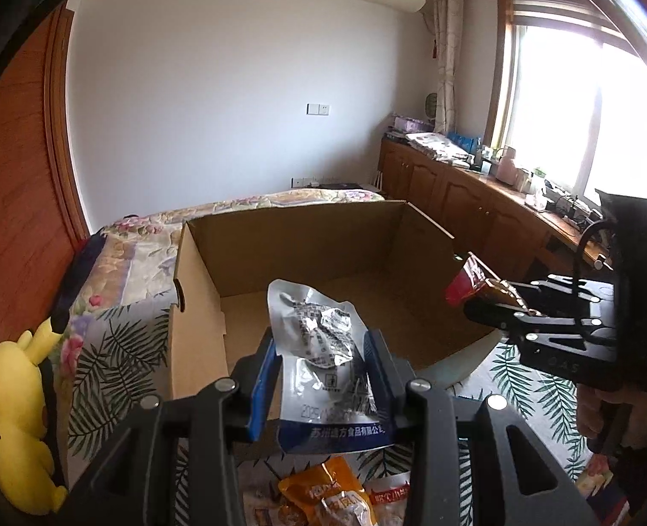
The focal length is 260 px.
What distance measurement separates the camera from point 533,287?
16.3cm

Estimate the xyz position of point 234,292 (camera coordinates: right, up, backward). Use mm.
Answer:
(-124, -40, -347)

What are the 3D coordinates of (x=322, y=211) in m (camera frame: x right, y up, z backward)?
(-0.001, 0.066, -0.327)

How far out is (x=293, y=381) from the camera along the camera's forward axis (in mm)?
95

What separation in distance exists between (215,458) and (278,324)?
0.069m

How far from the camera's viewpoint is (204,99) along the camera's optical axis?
1.388 metres

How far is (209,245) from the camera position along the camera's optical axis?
0.295m

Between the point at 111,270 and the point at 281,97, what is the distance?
1.566 metres

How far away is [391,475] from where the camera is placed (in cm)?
17.7

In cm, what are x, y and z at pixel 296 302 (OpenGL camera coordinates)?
(-1.3, -1.8, -12.0)

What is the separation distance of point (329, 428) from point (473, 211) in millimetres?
1545

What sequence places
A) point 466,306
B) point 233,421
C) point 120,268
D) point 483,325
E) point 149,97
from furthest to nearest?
1. point 149,97
2. point 120,268
3. point 483,325
4. point 466,306
5. point 233,421

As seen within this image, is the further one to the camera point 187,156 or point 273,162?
point 273,162

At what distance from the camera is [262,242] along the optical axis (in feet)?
1.050

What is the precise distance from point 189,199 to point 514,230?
2157mm

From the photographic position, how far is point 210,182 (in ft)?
5.821

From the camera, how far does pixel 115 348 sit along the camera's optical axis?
246mm

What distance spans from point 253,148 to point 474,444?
1.994 metres

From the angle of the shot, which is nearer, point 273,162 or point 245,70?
point 245,70

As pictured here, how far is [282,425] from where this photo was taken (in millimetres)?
84

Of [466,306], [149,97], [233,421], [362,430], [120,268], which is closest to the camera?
[233,421]

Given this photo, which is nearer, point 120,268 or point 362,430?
point 362,430

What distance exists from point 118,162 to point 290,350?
2.093 metres
